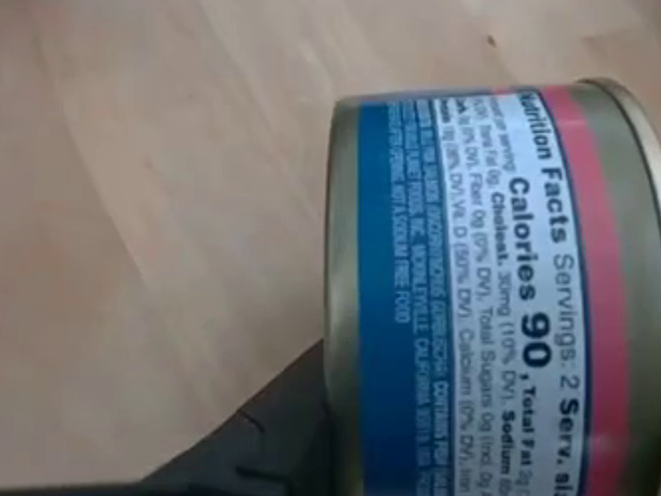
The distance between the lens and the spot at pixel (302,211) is 16.8 centimeters.
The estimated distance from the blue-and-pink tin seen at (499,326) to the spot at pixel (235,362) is 8.2 centimeters.
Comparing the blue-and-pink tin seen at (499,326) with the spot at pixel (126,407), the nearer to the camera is the blue-and-pink tin seen at (499,326).
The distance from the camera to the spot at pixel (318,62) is 19.5 centimeters.
